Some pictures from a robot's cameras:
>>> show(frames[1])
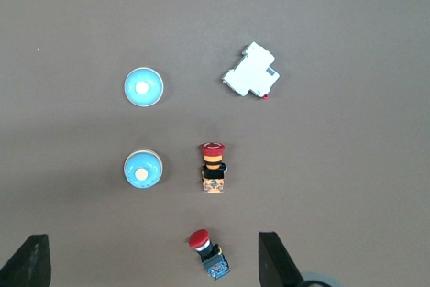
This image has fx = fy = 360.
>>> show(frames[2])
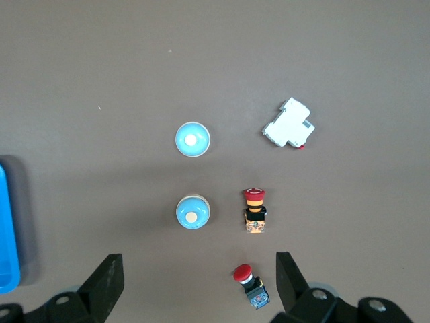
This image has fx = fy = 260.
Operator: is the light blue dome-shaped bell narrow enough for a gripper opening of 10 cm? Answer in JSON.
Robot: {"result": true}
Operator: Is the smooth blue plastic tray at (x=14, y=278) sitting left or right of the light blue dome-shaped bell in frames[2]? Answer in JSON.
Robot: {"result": "left"}
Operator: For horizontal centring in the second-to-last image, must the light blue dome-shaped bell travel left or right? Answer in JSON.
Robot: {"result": "right"}
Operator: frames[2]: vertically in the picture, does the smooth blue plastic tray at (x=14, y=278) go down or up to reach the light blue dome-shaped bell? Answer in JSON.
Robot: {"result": "up"}
